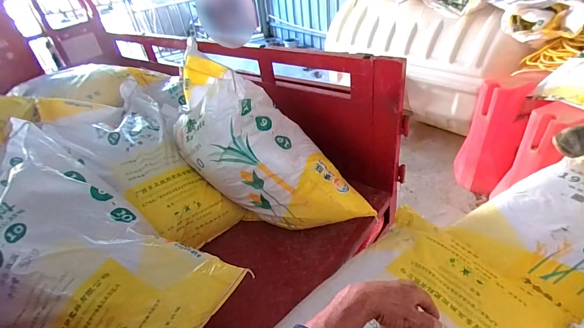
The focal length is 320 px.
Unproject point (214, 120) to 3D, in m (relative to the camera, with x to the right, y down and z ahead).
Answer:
(-0.253, -0.143, 1.053)

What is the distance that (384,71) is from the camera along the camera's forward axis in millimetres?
1080

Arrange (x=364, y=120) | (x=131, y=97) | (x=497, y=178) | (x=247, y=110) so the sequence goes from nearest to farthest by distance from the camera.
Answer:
(x=247, y=110) < (x=364, y=120) < (x=131, y=97) < (x=497, y=178)

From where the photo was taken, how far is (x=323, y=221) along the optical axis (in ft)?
3.779

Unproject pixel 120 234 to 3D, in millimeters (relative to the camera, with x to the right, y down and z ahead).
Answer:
(-456, 187, 857)

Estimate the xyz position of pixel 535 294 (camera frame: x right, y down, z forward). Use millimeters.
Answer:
(644, 345, 853)

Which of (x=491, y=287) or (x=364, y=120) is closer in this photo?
(x=491, y=287)

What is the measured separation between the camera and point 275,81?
1457 mm

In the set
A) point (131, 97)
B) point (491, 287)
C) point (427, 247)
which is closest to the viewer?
point (491, 287)

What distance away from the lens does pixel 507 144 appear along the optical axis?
6.620ft

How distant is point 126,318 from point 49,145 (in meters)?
0.625

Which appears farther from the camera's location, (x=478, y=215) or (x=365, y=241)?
(x=365, y=241)

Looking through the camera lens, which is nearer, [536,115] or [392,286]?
[392,286]

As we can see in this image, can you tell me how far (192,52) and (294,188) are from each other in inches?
40.74

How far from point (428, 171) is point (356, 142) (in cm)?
143.0

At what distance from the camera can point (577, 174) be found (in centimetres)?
117.3

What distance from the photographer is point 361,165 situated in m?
1.305

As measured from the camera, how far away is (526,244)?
38.83 inches

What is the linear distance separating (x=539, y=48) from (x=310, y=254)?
2.064 m

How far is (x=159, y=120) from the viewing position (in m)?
1.335

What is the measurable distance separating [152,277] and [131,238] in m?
0.125

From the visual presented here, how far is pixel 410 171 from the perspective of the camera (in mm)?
2495

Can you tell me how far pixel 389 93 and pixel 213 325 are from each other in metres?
0.928
